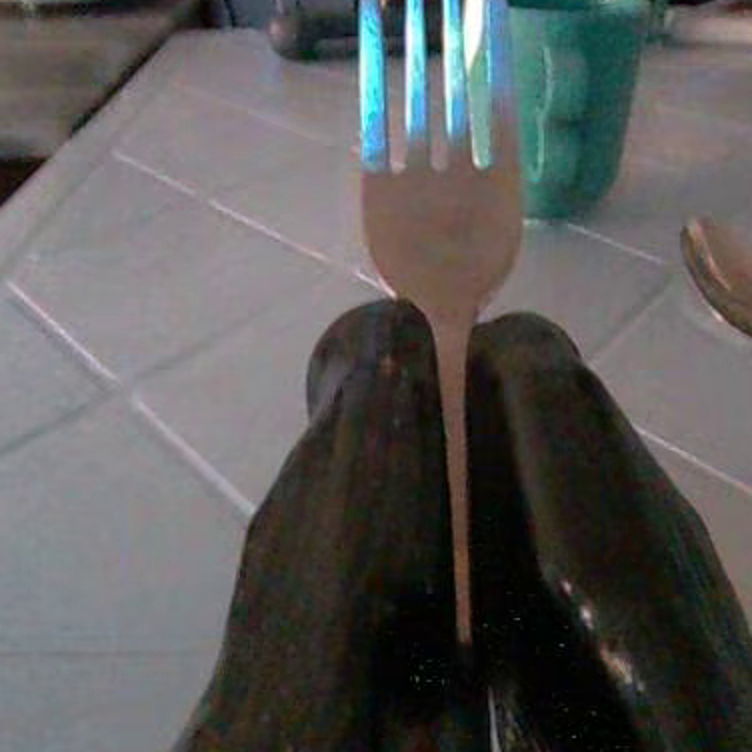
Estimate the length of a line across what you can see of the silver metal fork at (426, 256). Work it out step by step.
Actual span ≈ 1.9 cm
Opposite edges: (373, 259), (517, 252)
Apparent span = √((517 − 373)² + (259 − 252)²) = 144 px
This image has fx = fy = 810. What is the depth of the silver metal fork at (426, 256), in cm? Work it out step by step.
Distance from the camera = focal length × actual span ÷ apparent span = 810 × 1.9 ÷ 144 = 10.7 cm
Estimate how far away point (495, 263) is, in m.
0.107
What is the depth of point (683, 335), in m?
0.289
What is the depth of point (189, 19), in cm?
87.8
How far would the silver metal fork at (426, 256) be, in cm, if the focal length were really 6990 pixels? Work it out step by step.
Distance from the camera = focal length × actual span ÷ apparent span = 6990 × 1.9 ÷ 144 = 92.2 cm
